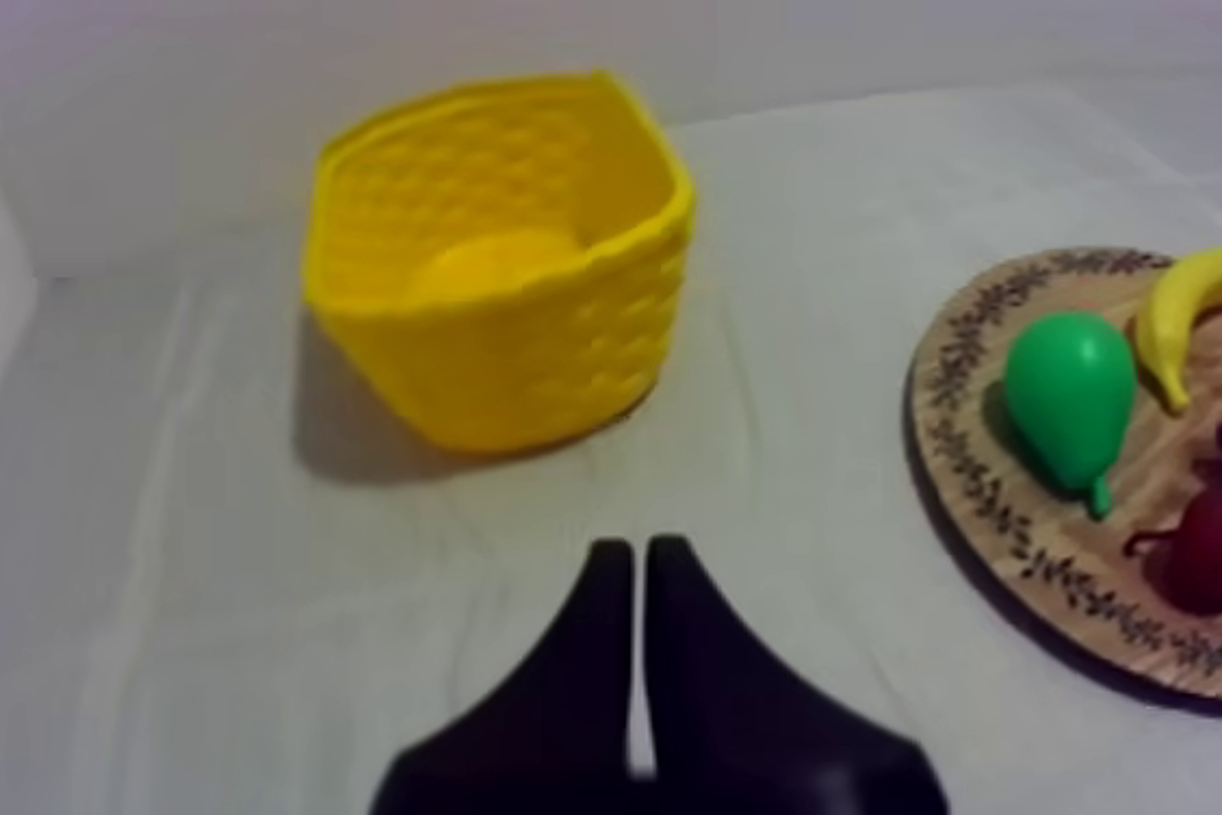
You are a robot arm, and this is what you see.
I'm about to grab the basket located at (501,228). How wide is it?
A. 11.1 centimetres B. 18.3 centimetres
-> B
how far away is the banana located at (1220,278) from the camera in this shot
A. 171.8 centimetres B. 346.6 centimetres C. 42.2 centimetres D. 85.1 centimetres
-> C
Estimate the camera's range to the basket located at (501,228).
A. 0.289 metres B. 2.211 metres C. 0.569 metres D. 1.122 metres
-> C
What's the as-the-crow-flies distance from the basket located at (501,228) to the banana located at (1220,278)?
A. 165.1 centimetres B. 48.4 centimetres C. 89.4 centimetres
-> B
